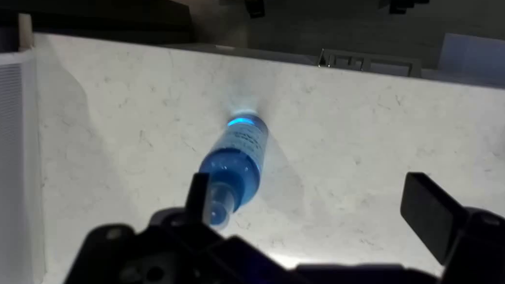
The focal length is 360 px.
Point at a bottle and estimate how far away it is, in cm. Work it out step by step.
Location: (232, 163)
Endpoints: (208, 153), (258, 187)
Size in the image = sqrt((258 - 208)^2 + (187 - 153)^2) = 60 px
Physical size ≈ 4.4 cm
Distance = focal length * physical size / size in the image = 360 * 4.4 / 60 = 26.4 cm
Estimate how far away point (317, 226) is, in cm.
42.4
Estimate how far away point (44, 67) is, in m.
0.400
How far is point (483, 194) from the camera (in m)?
0.393
